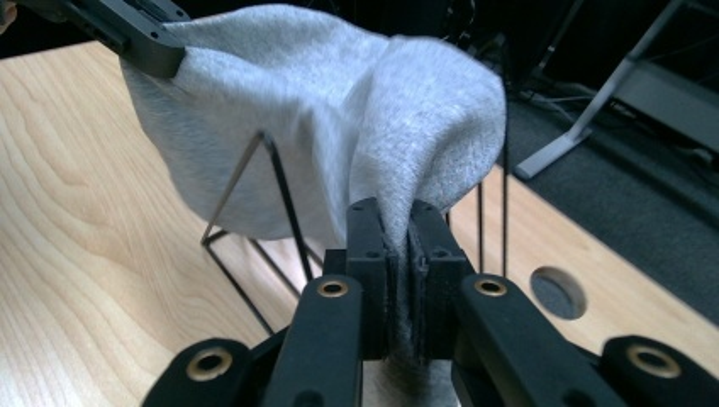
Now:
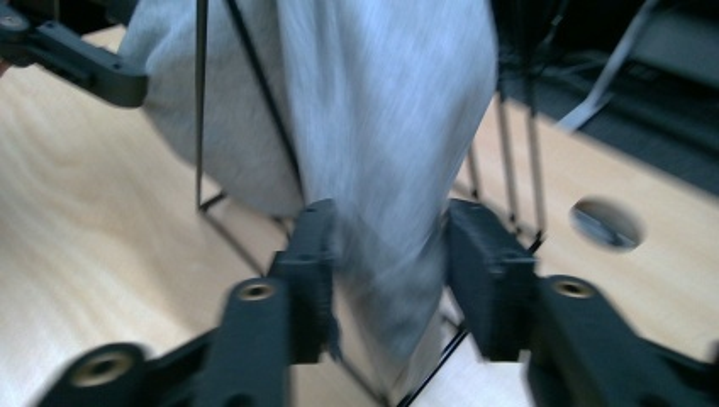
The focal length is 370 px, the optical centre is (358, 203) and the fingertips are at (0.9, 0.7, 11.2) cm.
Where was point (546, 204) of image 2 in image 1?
[511, 265]
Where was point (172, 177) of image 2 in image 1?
[177, 207]
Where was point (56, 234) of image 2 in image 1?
[65, 256]
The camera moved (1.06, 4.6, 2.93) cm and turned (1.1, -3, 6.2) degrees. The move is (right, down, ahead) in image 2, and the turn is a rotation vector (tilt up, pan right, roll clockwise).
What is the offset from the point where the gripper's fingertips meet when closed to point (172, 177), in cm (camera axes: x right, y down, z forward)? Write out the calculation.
Same point in image 1: (177, 207)
Lens distortion: small
Corrected for the turn = (177, 207) rotated by (-1.1, 3, -6.2) degrees = (202, 232)
Disparity in y = 232 - 177 = 55 px
Pixels from centre = 232 - 203 = 29 px
Depth = (focal length * move down - pixels from centre * move ahead) / disparity = (370 * 4.6 - 29 * 2.93) / 55 = (1702 - 84.97) / 55 = 1617.03 / 55 = 29.4 cm
Right of the camera: about -14.9 cm
Down from the camera: about -2.1 cm
Offset = (right, down, depth) - fingertips = (-14.9, -2.1, 29.4) - (0.9, 0.7, 11.2) = (-15.8, -2.8, 18.2) cm
Between the fingers? no
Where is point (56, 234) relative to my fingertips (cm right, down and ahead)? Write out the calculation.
Same point in image 1: (65, 256)
Lens distortion: small
Corrected for the turn = (65, 256) rotated by (-1.1, 3, -6.2) degrees = (102, 290)
Disparity in y = 290 - 234 = 56 px
Pixels from centre = 290 - 203 = 87 px
Depth = (focal length * move down - pixels from centre * move ahead) / disparity = (370 * 4.6 - 87 * 2.93) / 56 = (1702 - 254.91) / 56 = 1447.09 / 56 = 25.8 cm
Right of the camera: about -21.3 cm
Down from the camera: about 2.2 cm
Offset = (right, down, depth) - fingertips = (-21.3, 2.2, 25.8) - (0.9, 0.7, 11.2) = (-22.2, 1.5, 14.6) cm
Between the fingers? no
